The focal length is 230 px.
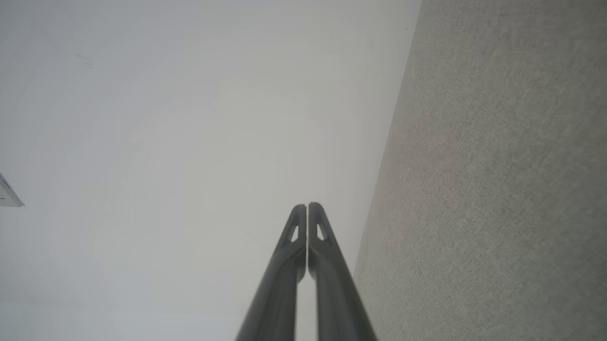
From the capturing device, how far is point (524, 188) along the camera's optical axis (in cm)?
14.2

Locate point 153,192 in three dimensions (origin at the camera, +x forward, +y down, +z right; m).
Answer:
(0.572, 0.058, -0.366)

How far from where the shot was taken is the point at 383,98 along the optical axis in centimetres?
52.1

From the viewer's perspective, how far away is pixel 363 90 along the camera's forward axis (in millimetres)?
512

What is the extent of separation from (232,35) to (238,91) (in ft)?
0.35

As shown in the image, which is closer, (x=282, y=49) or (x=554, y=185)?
(x=554, y=185)

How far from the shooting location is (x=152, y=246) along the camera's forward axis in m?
0.63

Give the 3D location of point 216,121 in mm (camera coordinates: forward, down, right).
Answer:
(519, -104, -193)

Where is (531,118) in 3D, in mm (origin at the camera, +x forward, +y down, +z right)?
(138, -31, 139)

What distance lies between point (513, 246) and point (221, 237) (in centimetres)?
61.9

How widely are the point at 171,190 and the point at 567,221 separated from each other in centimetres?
65.1

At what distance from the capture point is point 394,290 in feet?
1.05

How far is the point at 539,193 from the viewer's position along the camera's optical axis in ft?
0.43

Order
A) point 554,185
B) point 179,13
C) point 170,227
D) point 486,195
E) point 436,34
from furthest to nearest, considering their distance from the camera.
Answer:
1. point 170,227
2. point 179,13
3. point 436,34
4. point 486,195
5. point 554,185

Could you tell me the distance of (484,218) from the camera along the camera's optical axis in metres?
0.17

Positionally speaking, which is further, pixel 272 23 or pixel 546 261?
pixel 272 23

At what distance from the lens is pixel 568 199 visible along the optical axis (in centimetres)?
11.7

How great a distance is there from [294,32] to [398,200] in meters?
0.38

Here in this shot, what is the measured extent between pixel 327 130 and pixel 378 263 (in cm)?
29.5

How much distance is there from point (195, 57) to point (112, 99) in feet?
0.67

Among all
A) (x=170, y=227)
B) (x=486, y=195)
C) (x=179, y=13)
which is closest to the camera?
(x=486, y=195)

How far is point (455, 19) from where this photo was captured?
21.8 cm

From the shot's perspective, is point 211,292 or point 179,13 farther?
point 211,292
